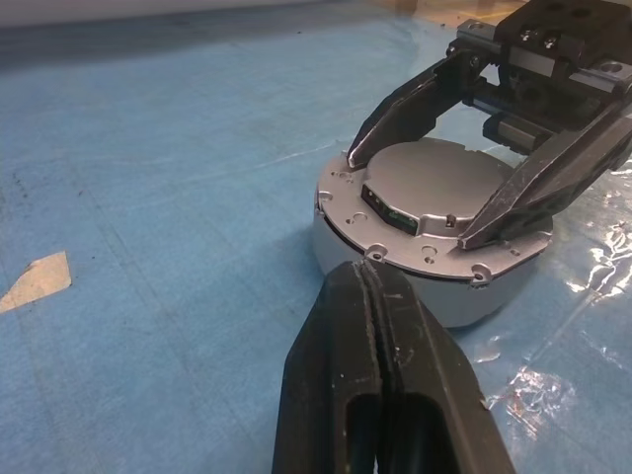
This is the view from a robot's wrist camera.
Input: For this image, determine the depth of the housing wall @ (454, 302).
Output: 0.136 m, roughly.
Input: What is the distance between the camera and pixel (363, 327)?
Output: Estimated at 0.068 m.
Input: Would you say pixel (518, 323) is behind pixel (355, 245), depth-wise, from the camera's view?
Output: Yes.
Input: Say the depth of pixel (422, 330).
Output: Maybe 0.068 m.
Input: Is pixel (194, 238) in excess of 0.1 m from the lens?
Output: Yes.
Input: I'm wondering how far the housing wall @ (454, 302) is from pixel (557, 372).
Output: Estimated: 0.057 m.
Input: Not the pixel distance, the real one: how far is pixel (518, 323) from pixel (422, 330)?
Output: Around 0.125 m, point to point.
